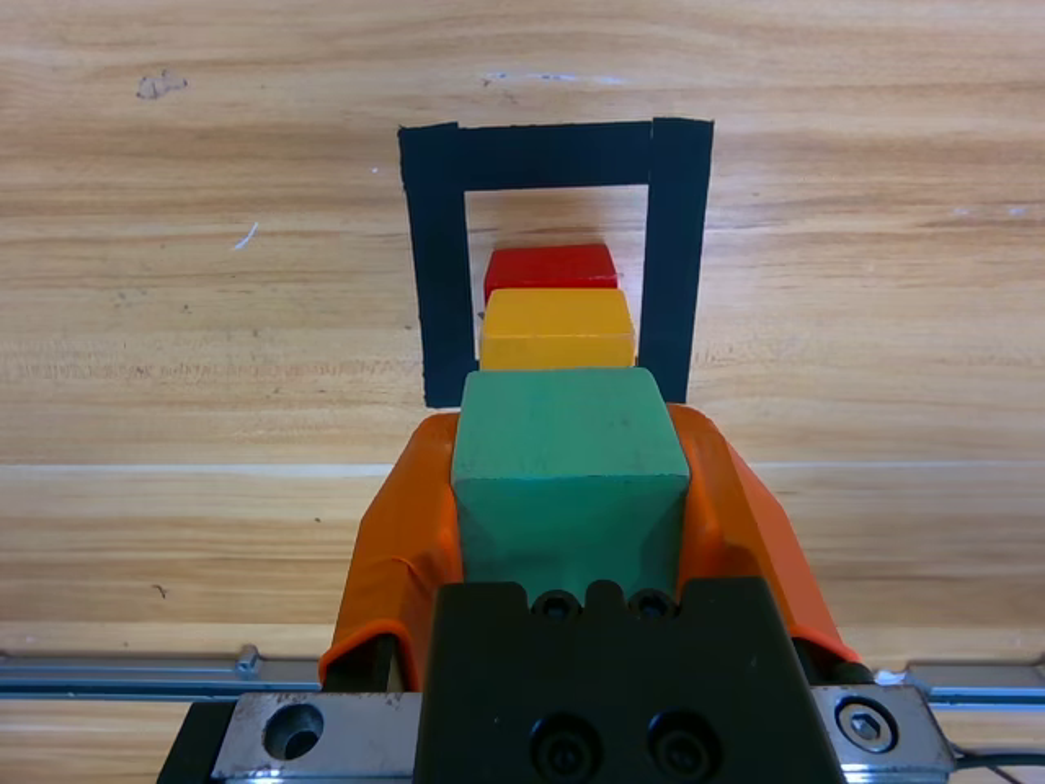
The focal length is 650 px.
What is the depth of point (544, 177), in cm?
21.5
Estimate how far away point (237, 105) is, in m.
0.21
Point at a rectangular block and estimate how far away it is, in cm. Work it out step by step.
Location: (534, 327)
Endpoints: (484, 329), (632, 329)
Span in the image = 632 - 484 = 148 px
Physical span: about 3.7 cm
Depth = focal length * physical span / span in the image = 650 * 3.7 / 148 = 16.2 cm
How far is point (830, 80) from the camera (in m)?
0.20
